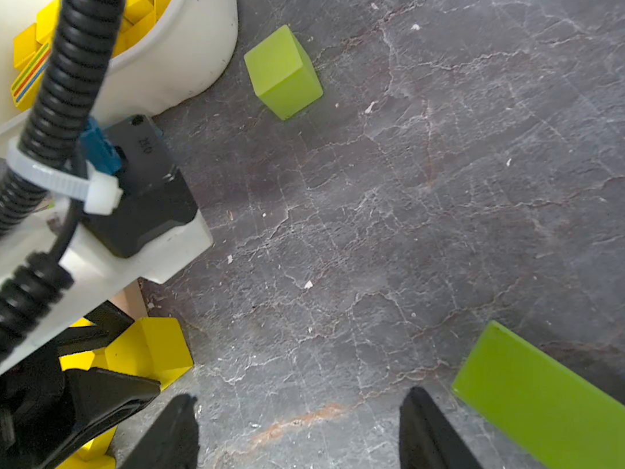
To bring the fingertips to the white plastic tub at (193, 47), the gripper must move 6.1 cm to the left, 6.2 cm up and 18.1 cm forward.
